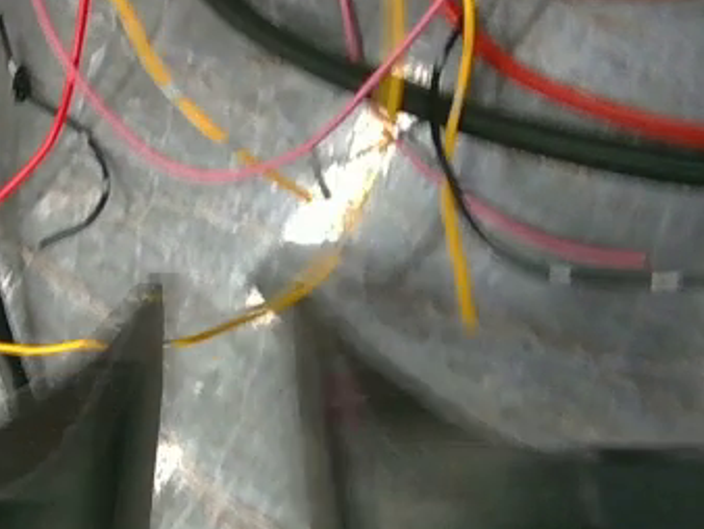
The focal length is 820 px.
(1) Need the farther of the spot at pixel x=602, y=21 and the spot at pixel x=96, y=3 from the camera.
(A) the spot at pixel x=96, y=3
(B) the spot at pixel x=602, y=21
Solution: (A)
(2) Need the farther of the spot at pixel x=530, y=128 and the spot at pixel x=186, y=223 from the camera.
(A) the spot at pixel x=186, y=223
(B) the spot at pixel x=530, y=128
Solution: (A)
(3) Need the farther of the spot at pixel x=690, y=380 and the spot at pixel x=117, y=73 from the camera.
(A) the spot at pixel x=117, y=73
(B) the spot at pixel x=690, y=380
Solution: (A)
